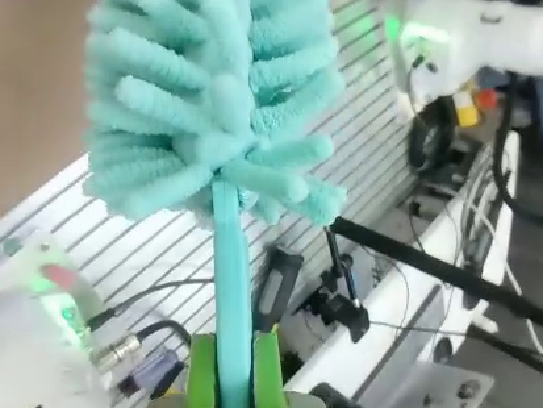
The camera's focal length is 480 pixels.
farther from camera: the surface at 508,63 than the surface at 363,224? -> No
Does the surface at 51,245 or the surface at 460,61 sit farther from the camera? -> The surface at 460,61
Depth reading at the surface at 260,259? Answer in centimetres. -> About 70.9 cm
